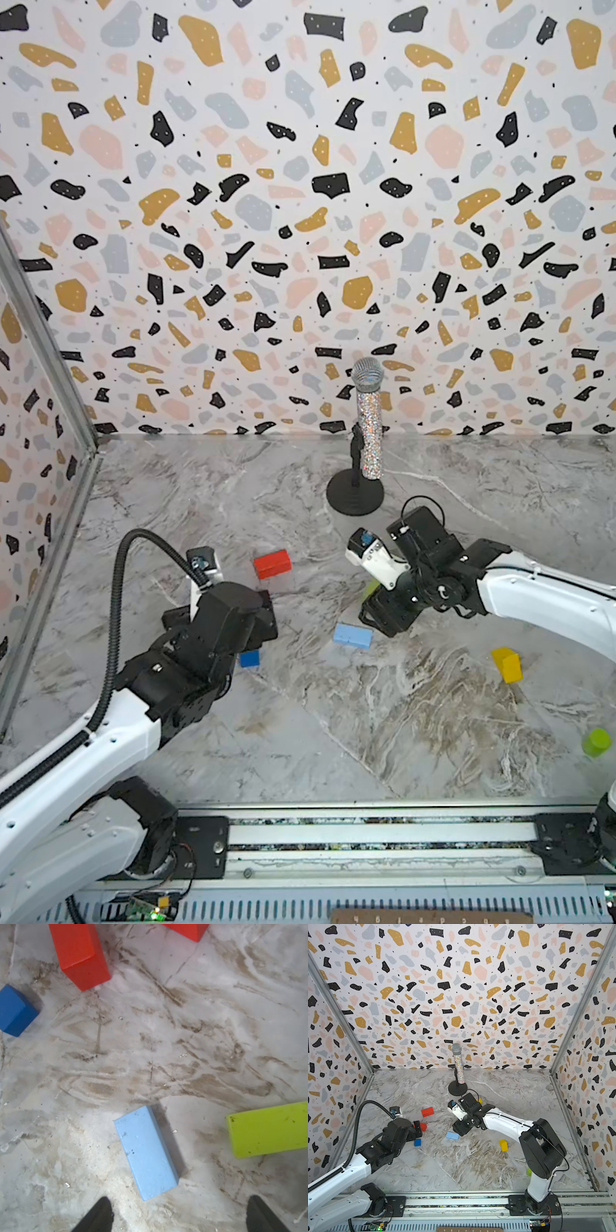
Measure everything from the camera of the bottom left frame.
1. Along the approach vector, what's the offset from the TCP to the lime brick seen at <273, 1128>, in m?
That'd be 0.057 metres.
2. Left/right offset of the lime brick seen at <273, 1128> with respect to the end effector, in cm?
Something like 6.9 centimetres right.
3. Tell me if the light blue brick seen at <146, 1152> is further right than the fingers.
No.
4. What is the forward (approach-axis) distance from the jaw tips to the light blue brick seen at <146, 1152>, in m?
0.057 metres ahead.
